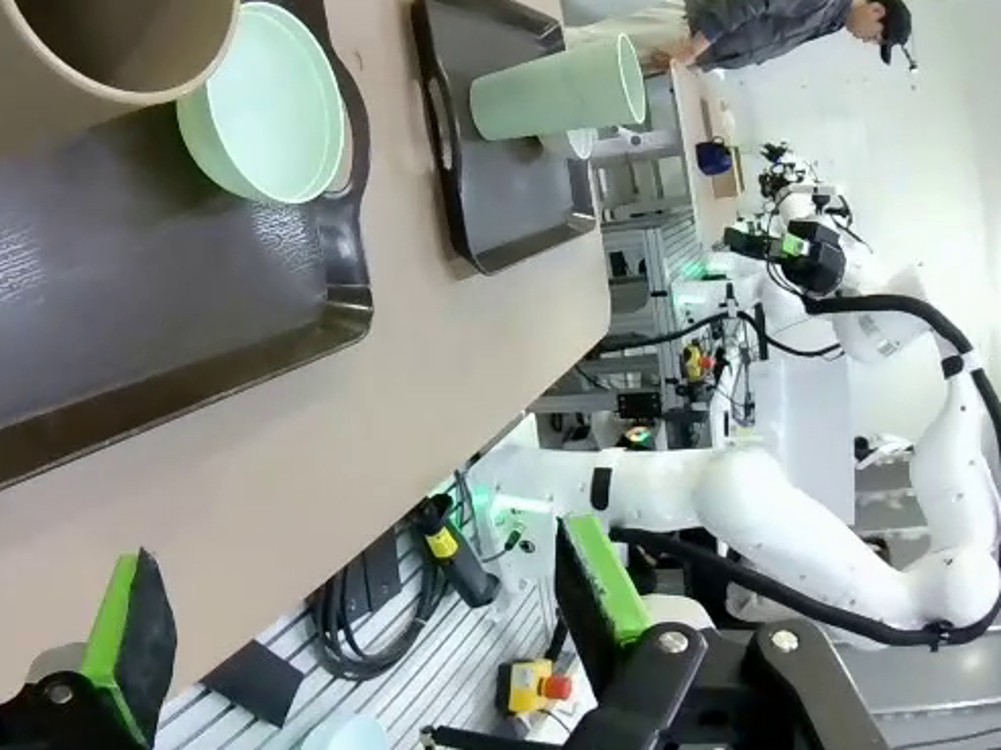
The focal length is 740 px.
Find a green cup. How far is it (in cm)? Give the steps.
Position in the image: (586, 86)
Opposite edges: (551, 55), (562, 131)
Size in pixels = sqrt((562 - 551)^2 + (131 - 55)^2) = 77 px
Actual size ≈ 7.3 cm
Distance from the camera = focal length * actual size / size in pixels = 740 * 7.3 / 77 = 70.2 cm
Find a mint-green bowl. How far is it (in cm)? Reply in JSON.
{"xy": [261, 127], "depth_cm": 42.5}
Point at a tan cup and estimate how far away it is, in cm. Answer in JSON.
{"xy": [76, 5], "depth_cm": 23.5}
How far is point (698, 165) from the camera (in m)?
2.413
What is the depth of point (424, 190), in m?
0.634
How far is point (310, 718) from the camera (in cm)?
63.3
